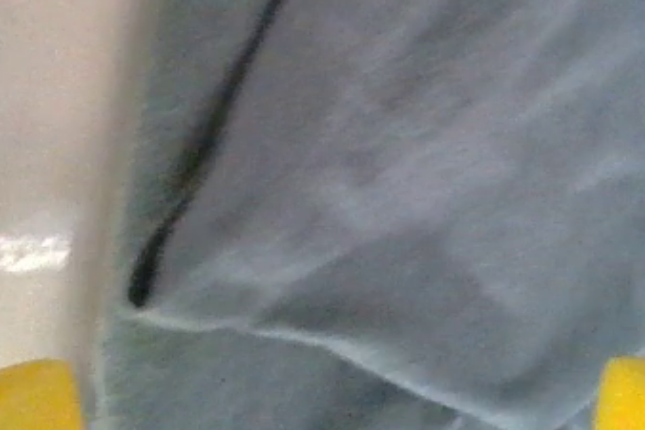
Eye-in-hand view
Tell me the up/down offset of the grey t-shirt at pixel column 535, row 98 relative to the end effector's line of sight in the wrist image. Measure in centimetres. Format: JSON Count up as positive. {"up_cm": 1.8}
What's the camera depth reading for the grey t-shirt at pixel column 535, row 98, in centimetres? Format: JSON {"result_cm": 13.1}
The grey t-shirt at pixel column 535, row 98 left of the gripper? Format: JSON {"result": false}
